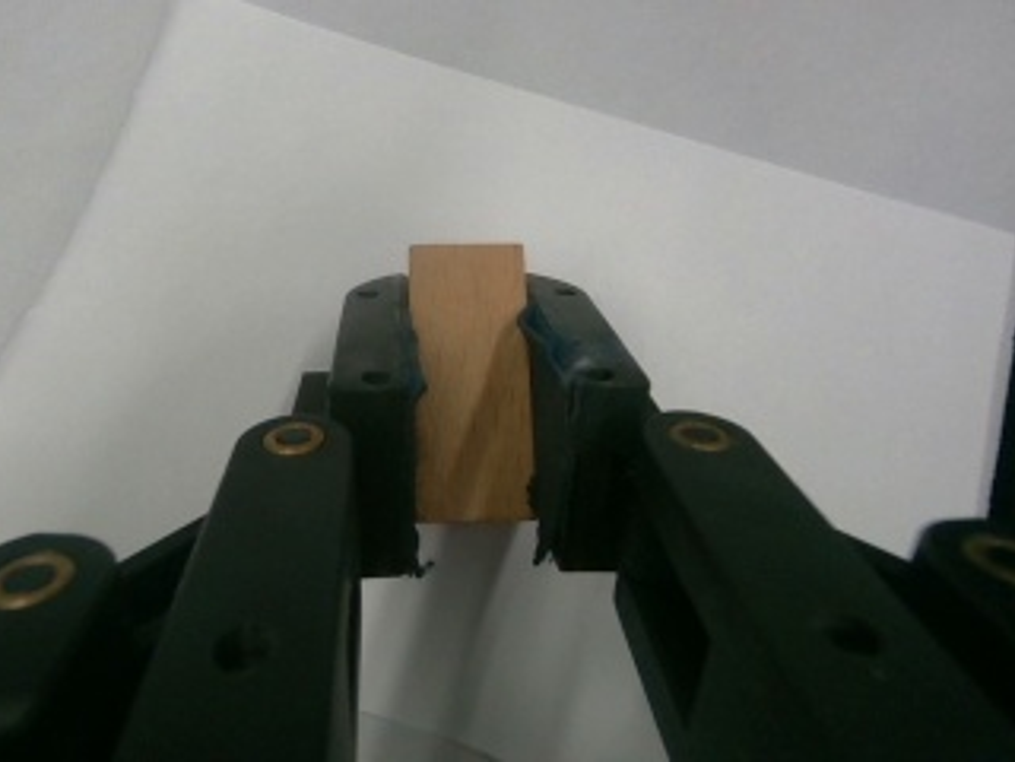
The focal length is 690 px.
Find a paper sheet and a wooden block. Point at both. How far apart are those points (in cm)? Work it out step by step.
Paper sheet: pixel (800, 296), depth ~ 11.3 cm
Wooden block: pixel (467, 290), depth ~ 9.8 cm
Gap in the image plane ~ 5.6 cm
Depth gap = 11.3 - 9.8 = 1.5 cm
Total distance = sqrt(gap in the image plane**2 + depth gap**2) = sqrt(5.6**2 + 1.5**2) = 5.8 cm
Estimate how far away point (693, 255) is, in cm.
11.4
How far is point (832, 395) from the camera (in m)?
0.110
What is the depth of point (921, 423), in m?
0.109
